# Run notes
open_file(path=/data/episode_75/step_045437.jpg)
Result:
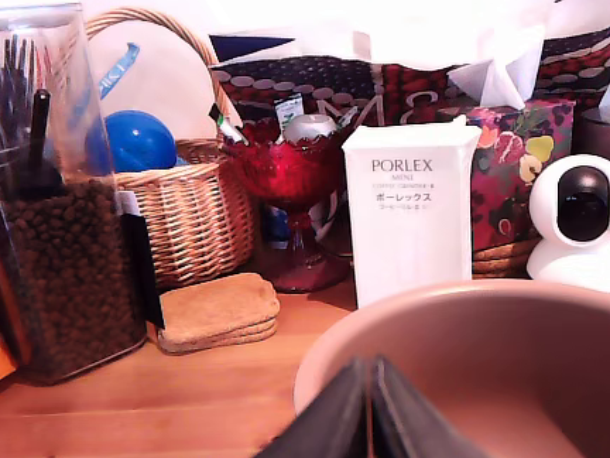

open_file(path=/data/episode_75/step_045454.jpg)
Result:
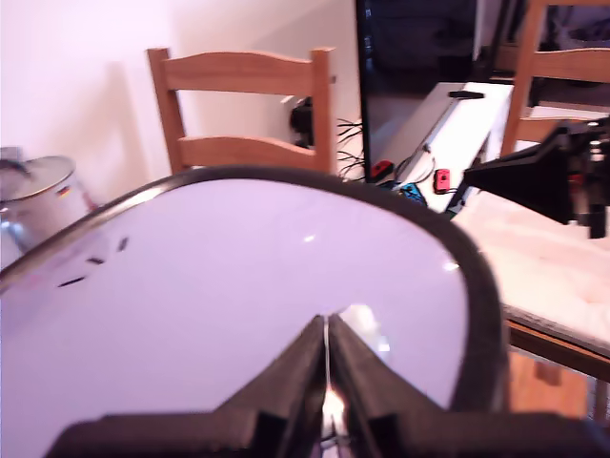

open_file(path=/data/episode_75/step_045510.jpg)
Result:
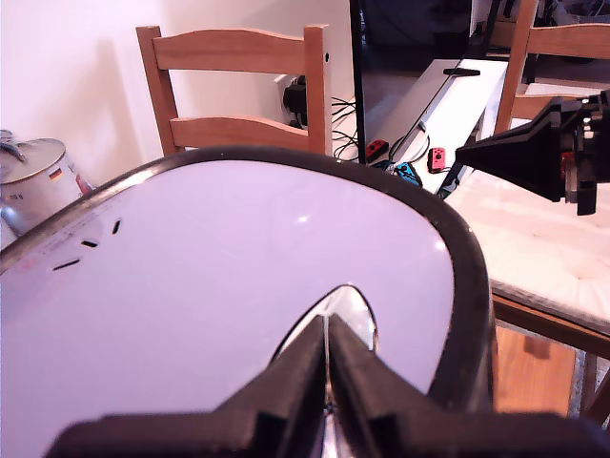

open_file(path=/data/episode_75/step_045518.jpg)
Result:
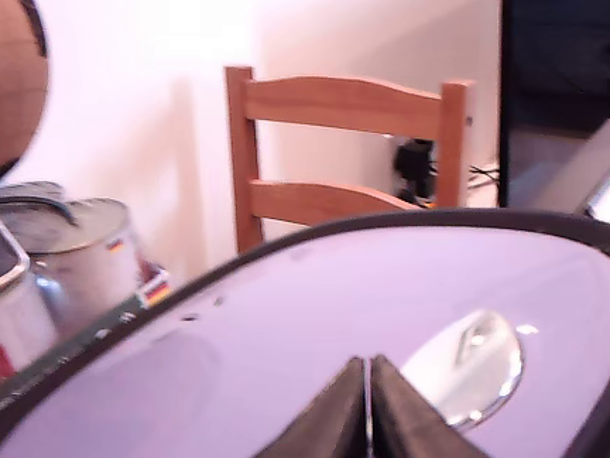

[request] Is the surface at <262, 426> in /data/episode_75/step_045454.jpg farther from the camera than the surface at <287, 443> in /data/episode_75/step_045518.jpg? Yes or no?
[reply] No
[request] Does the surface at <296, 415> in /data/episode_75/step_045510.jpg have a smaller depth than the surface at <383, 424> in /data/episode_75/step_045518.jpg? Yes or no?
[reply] Yes
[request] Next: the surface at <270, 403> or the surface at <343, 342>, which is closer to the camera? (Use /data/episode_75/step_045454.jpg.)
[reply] surface at <270, 403>
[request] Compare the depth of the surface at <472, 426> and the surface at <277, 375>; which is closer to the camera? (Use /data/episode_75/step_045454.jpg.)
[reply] surface at <472, 426>
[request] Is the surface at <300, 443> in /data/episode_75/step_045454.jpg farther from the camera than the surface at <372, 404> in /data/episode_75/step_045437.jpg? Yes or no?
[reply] No
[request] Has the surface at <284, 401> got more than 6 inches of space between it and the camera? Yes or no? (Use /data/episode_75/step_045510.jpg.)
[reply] No
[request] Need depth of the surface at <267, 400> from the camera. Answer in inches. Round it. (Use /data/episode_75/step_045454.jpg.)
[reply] 3
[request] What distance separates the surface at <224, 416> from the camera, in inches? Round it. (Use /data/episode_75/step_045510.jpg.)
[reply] 2
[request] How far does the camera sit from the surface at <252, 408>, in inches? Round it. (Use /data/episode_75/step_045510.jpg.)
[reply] 3
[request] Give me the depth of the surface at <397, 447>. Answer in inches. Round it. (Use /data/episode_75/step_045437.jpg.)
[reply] 4
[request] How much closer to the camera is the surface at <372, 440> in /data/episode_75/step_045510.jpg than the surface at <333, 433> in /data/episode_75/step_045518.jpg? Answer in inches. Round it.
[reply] 1
